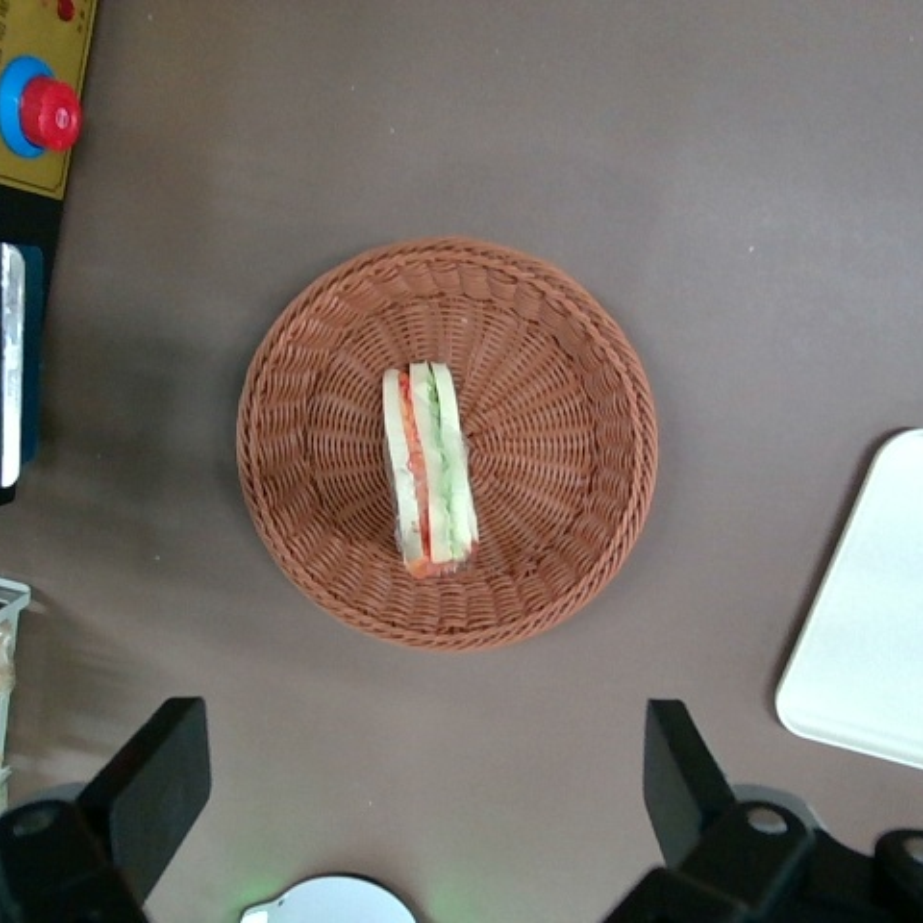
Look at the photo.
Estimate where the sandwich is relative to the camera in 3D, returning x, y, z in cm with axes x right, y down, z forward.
(-3.7, -0.2, 48.0)
